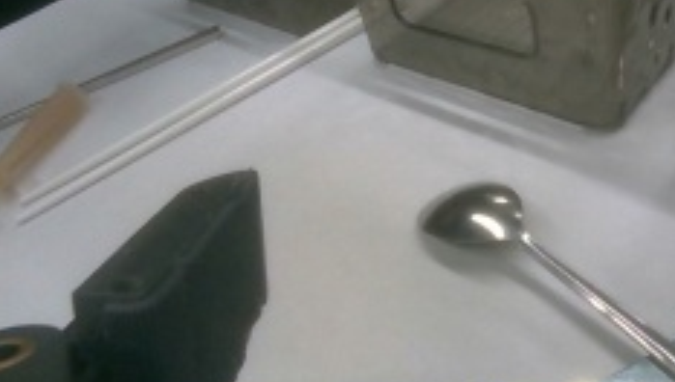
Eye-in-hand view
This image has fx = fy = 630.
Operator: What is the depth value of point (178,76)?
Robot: 0.40 meters
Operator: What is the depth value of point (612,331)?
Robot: 0.20 meters
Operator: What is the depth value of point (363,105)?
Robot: 0.33 meters
